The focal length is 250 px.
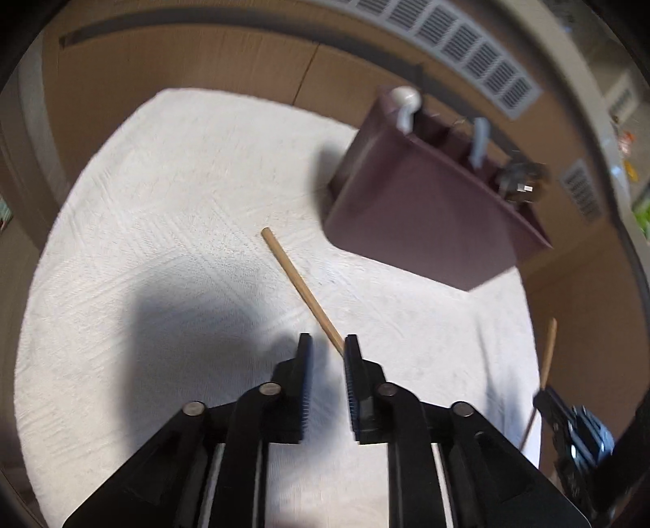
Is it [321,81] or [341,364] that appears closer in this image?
[341,364]

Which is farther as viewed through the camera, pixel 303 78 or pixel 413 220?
pixel 303 78

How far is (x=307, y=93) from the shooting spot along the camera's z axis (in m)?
0.248

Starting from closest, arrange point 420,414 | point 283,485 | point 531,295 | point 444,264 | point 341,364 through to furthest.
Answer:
1. point 420,414
2. point 283,485
3. point 341,364
4. point 444,264
5. point 531,295

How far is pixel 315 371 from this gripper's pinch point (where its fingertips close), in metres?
0.028

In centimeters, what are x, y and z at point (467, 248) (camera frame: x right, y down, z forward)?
(10.8, -2.0, 16.8)

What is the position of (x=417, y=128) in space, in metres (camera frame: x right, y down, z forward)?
(0.066, -0.104, 0.148)

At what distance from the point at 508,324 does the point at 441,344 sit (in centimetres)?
13.9

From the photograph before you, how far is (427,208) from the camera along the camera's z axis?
5.27 inches

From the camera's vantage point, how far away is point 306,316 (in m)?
0.157

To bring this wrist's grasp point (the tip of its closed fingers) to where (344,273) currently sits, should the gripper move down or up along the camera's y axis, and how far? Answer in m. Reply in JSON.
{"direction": "up", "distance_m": 0.035}

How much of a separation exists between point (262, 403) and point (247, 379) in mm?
69

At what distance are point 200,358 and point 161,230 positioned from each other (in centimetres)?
8.8

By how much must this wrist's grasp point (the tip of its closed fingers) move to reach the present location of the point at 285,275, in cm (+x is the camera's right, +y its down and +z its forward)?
(-2.6, -3.4, 3.3)

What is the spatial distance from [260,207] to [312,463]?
0.178 metres

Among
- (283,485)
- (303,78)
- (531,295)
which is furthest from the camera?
(531,295)

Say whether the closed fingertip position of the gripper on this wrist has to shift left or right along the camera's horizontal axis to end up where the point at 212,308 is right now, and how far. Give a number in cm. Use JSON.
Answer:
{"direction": "left", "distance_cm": 6.7}

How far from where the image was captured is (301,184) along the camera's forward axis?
20.6 centimetres

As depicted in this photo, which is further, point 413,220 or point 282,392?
point 413,220

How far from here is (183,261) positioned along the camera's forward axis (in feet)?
0.456

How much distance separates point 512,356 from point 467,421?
25.4 cm

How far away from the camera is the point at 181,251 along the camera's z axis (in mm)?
141

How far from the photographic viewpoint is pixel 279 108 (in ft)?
0.839

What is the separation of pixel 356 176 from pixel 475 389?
0.208 m

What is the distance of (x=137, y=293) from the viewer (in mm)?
118

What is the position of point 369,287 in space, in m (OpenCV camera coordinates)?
(0.033, 0.010, 0.186)

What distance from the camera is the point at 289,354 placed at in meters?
0.142
